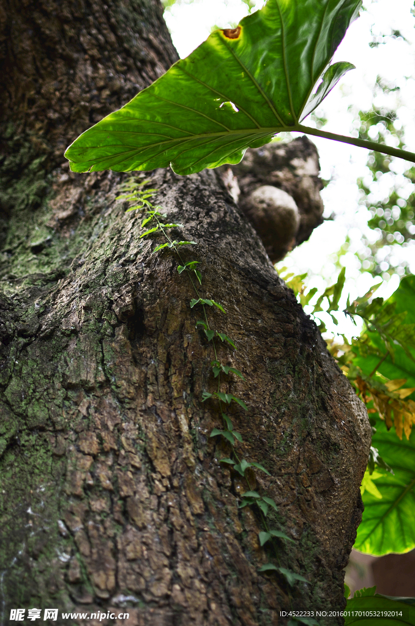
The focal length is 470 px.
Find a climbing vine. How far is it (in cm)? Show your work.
Position in the image: (220, 370)
Endpoints: (145, 180), (292, 583)
Size in pixels = √((292 - 145)² + (583 - 180)²) = 429 px
Physical size ≈ 65.0 cm
Distance = focal length · physical size / size in pixels = 470 · 65.0 / 429 = 71.2 cm
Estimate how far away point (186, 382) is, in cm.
68.4
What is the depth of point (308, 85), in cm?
72.6
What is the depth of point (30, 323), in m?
0.76
